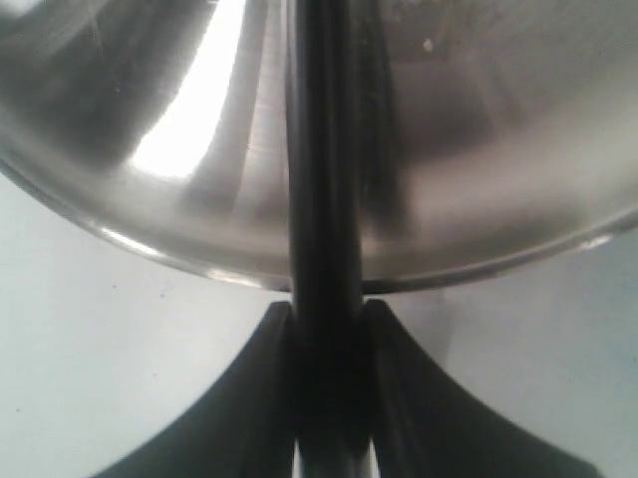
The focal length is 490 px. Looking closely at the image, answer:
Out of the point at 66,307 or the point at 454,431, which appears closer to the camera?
the point at 454,431

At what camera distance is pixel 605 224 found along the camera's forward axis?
0.11 meters

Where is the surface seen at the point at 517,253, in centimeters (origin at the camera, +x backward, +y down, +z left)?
(-11.5, 0.8, -4.6)

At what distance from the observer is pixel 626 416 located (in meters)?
0.12

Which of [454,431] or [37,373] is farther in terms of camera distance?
[37,373]

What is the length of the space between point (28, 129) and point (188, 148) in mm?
43

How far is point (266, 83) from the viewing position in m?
0.12

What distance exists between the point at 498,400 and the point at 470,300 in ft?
0.09

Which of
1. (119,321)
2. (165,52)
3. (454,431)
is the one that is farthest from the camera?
(119,321)

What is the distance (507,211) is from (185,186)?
3.08 inches

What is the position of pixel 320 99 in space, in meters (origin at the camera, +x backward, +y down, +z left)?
(-0.094, -0.023, 0.000)

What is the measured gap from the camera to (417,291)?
119 millimetres

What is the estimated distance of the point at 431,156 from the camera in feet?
0.38

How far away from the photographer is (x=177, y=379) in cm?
14.4

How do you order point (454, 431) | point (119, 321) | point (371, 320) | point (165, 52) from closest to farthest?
point (454, 431)
point (371, 320)
point (165, 52)
point (119, 321)

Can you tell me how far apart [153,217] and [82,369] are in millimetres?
59

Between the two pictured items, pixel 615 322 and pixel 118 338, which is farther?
pixel 118 338

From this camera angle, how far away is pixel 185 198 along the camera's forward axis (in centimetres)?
12.5

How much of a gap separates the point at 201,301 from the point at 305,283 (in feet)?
0.17

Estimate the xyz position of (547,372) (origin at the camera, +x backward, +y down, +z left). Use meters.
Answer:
(-0.121, 0.038, -0.056)

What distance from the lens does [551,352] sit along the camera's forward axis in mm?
120

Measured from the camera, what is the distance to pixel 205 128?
0.401 ft

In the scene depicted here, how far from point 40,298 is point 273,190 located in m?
0.08
